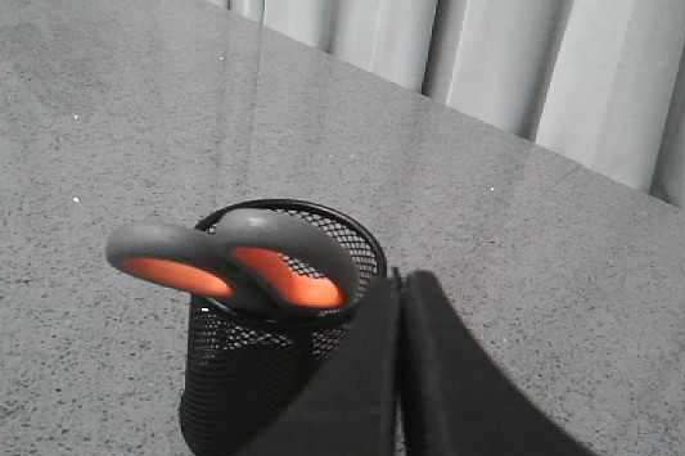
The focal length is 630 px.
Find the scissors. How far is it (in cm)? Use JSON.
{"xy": [237, 266], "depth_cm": 19.8}
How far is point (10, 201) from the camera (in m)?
0.426
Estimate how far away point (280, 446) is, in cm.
6.4
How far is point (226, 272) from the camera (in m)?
0.202
